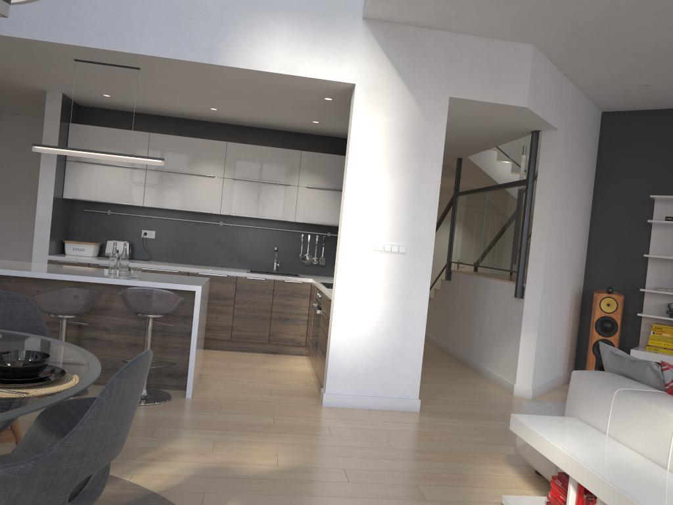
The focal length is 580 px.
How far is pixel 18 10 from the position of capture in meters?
4.12

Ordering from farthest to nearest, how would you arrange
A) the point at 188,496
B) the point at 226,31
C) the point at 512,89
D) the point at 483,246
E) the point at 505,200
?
the point at 483,246 → the point at 505,200 → the point at 512,89 → the point at 226,31 → the point at 188,496

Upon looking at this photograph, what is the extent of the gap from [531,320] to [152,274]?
136 inches

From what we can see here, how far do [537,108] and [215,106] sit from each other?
9.96 feet

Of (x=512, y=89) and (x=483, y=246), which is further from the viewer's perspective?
(x=483, y=246)

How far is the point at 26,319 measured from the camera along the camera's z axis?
273cm

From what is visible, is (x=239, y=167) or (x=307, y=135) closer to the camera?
(x=239, y=167)

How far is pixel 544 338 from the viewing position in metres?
5.58

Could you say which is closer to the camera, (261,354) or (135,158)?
(135,158)

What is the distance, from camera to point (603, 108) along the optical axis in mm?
6326

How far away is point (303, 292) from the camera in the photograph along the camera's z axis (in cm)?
628

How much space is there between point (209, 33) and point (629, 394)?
11.8ft

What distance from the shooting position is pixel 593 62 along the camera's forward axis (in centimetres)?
492

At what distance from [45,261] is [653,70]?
597 centimetres

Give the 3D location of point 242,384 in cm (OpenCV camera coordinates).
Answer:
(-80, 111, 493)

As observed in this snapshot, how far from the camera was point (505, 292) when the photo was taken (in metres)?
5.90

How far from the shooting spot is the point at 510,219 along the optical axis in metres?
5.88

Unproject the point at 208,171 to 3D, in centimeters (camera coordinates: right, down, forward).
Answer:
(-141, -88, 637)

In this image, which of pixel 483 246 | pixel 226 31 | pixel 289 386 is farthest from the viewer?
pixel 483 246

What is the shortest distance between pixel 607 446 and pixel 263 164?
4732 mm

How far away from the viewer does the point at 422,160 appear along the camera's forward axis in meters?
4.57

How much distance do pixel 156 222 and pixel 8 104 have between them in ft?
7.57

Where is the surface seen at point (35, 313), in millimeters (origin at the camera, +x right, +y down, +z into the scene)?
(-1413, 286, 2740)
